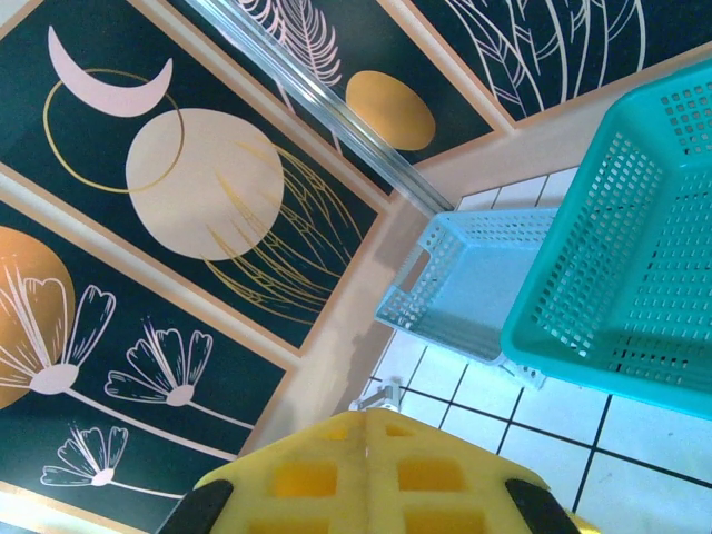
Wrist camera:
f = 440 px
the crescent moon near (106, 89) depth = 25.7 inches.
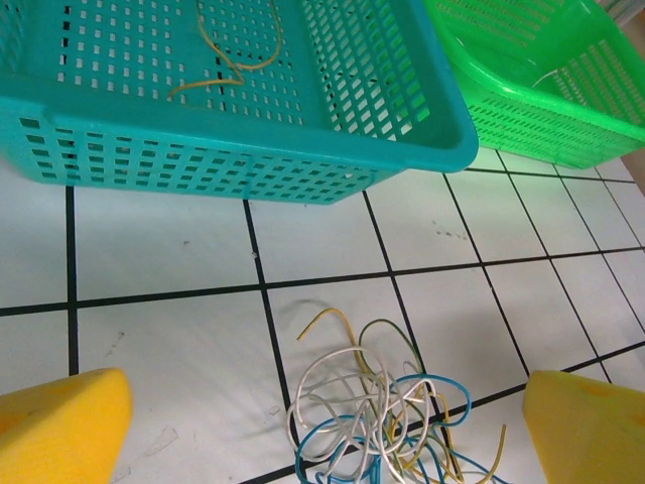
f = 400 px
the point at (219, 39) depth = 12.3 inches.
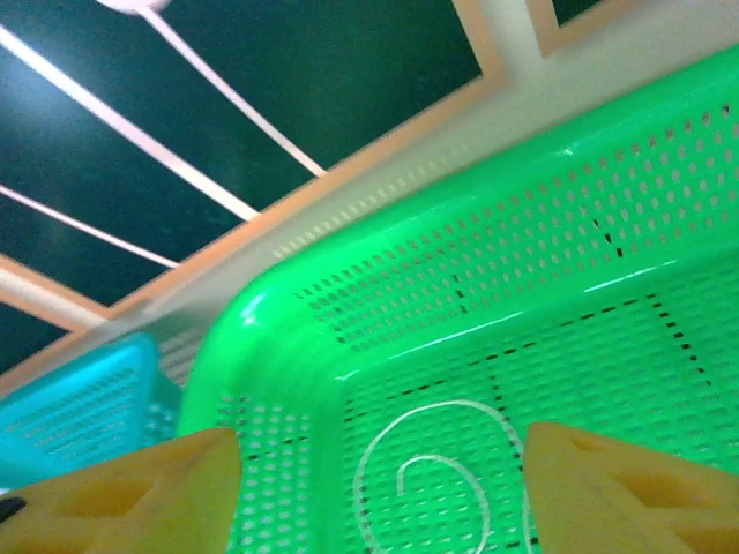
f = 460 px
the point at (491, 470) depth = 9.4 inches.
